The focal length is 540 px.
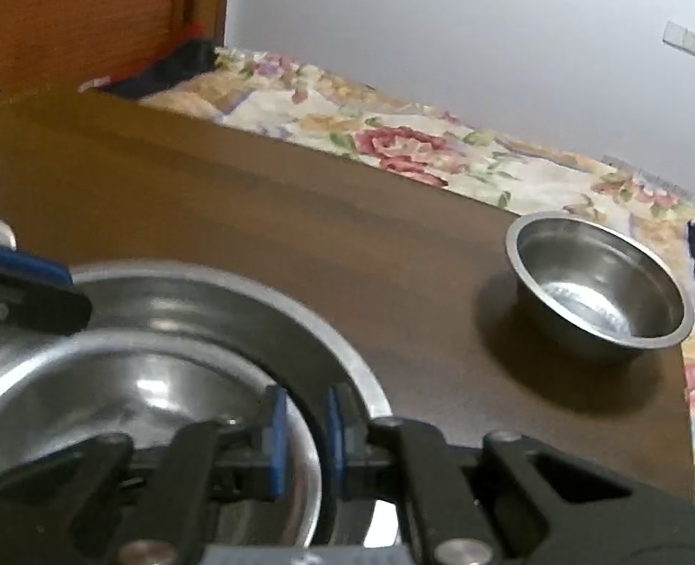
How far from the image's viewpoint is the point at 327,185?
404 mm

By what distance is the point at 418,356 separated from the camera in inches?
10.77

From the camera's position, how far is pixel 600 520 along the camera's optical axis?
2.33 inches

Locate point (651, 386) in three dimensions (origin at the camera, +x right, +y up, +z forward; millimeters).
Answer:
(180, -61, 278)

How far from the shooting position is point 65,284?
16.2 centimetres

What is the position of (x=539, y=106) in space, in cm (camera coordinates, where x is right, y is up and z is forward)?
(74.0, 66.2, 188.9)

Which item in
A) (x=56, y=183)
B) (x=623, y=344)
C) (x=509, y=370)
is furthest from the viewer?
(x=56, y=183)

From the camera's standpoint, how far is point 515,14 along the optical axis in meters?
1.744

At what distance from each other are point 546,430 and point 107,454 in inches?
8.58

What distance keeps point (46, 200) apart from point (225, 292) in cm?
23.9

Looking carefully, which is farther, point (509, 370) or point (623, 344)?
point (509, 370)

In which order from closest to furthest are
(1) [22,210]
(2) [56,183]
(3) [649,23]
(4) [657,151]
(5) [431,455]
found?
(5) [431,455]
(1) [22,210]
(2) [56,183]
(3) [649,23]
(4) [657,151]

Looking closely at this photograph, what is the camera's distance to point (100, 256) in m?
0.295

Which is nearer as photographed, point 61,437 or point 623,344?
point 61,437

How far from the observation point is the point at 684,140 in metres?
1.703

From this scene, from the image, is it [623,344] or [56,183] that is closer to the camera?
[623,344]

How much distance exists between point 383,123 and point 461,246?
98.3 cm

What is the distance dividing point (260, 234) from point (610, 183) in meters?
1.127

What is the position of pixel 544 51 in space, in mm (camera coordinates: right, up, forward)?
(743, 846, 1772)

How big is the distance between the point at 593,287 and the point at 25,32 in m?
1.074

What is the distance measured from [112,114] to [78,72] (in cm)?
74.3

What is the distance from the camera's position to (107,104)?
488 mm

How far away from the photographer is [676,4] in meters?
1.466
